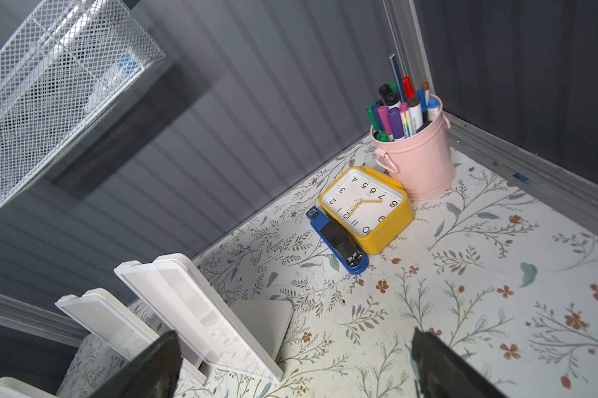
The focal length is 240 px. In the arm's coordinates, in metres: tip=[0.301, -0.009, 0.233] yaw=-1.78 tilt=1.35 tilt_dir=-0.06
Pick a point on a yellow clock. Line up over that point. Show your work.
Yellow clock: at (368, 208)
Where the gripper would land: below the image
Gap right in the image ≈ 0.004 m
Gap up in the image ≈ 0.255 m
Image right, in the arm's axes = (cos(yaw), sin(yaw)) = (cos(-1.78), sin(-1.78)) = (-0.208, -0.978)
Image up, in the arm's axes = (-sin(yaw), cos(yaw)) = (0.978, -0.208)
Move = gap right × image right + gap up × image up = 0.004 × (-0.208, -0.978) + 0.255 × (0.978, -0.208) = (0.249, -0.057) m
Goal = tip + move = (0.301, -0.009) + (0.249, -0.057) = (0.550, -0.066) m
Length of the move = √(0.249² + (-0.057)²) = 0.255 m
Lined up to begin with (within 0.02 m)? 0.255 ≥ 0.02, so no
